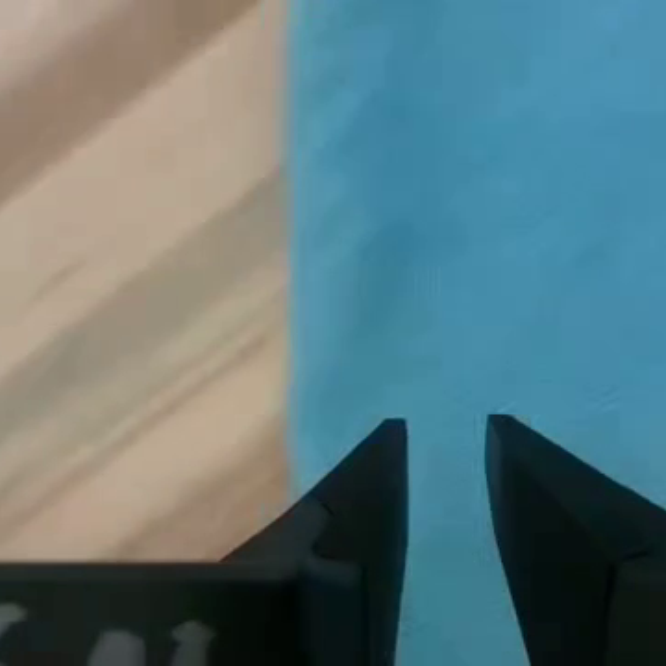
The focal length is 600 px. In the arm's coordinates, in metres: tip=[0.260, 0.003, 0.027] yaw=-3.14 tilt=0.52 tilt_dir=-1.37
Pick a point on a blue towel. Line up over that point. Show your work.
Blue towel: pixel (635, 191)
Spot straight below the gripper: (446, 441)
Error right in the picture: about 0.046 m
Error up in the picture: about 0.059 m
Picture right, in the arm's axes = (cos(yaw), sin(yaw)) = (cos(-3.14), sin(-3.14)) = (-1.000, -0.002)
Picture up, in the arm's axes = (-sin(yaw), cos(yaw)) = (0.002, -1.000)
Move = error right * picture right + error up * picture up = 0.046 * (-1.000, -0.002) + 0.059 * (0.002, -1.000) = (-0.046, -0.059) m
Goal = tip + move = (0.260, 0.003) + (-0.046, -0.059) = (0.214, -0.056) m
Distance to move = sqrt((-0.046)^2 + (-0.059)^2) = 0.075 m
Lined up before moving (within 0.02 m)? 0.075 >= 0.02, so no
